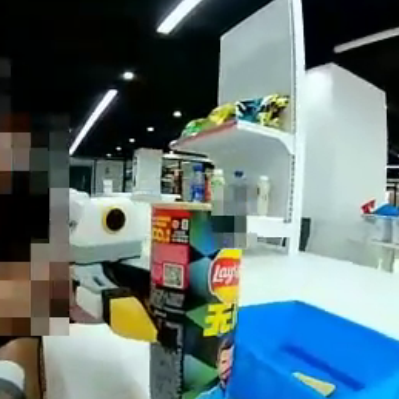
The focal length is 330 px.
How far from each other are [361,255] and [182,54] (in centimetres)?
299.0

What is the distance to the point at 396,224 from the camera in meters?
2.433

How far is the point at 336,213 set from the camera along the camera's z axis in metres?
2.871

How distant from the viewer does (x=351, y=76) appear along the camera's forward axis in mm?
3110

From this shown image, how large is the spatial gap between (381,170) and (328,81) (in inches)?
45.91

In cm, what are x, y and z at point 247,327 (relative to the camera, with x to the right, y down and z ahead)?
(6.3, 16.5, 39.7)

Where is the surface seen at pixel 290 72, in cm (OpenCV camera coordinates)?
(41.5, -60.5, 140.6)

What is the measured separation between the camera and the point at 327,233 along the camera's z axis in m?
2.797

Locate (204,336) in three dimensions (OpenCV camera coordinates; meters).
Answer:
(0.003, 0.091, 0.203)

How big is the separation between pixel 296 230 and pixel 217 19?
8.410ft

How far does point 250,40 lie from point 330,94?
1567 millimetres

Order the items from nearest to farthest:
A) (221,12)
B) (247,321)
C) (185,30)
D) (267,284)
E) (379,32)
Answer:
(247,321) → (267,284) → (379,32) → (221,12) → (185,30)

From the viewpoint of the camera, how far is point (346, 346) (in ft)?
1.127

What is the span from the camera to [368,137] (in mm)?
3193

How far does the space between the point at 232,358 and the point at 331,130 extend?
306.1 cm

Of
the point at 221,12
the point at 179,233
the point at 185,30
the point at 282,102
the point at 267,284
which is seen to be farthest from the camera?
the point at 185,30

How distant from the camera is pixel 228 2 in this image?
2.682 metres

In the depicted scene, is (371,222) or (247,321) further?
(371,222)

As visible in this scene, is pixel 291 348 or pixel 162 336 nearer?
pixel 162 336

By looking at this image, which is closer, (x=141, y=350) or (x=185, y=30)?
(x=141, y=350)

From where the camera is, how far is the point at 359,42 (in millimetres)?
2733

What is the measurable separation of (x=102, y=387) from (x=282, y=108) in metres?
1.359

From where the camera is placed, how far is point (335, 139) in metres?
2.896
